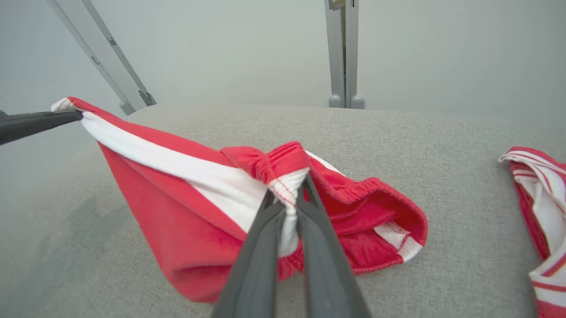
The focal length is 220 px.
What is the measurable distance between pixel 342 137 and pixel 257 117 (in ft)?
0.572

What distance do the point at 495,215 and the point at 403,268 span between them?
0.341 feet

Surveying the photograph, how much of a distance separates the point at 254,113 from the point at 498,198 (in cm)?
36.9

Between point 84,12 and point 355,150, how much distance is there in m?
1.257

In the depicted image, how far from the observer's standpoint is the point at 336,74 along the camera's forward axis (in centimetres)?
63.6

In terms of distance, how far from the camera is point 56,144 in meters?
0.856

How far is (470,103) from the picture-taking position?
20.66 inches

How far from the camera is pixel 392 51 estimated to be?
20.80 inches

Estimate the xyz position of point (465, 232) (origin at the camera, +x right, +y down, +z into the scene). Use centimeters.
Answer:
(16.2, 6.6, 19.0)

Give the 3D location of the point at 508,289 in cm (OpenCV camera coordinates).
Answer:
(16.9, 9.8, 15.4)

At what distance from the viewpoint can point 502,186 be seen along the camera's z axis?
214 millimetres

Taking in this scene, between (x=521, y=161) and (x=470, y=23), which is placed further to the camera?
(x=470, y=23)

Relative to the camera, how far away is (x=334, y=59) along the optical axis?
610 mm

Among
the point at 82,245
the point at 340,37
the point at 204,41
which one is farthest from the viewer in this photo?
the point at 204,41

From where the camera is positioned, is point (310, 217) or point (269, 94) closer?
point (310, 217)

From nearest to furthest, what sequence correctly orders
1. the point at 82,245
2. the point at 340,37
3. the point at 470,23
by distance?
the point at 82,245
the point at 470,23
the point at 340,37

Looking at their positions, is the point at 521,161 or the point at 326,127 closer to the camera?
the point at 521,161

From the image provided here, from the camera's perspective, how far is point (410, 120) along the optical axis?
330mm

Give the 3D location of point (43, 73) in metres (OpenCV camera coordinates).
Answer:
(-0.921, -0.329, 0.785)

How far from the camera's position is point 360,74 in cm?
60.2

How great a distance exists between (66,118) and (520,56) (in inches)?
30.00

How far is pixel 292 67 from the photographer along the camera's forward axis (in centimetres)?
67.8

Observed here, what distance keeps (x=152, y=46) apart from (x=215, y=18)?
0.383 m
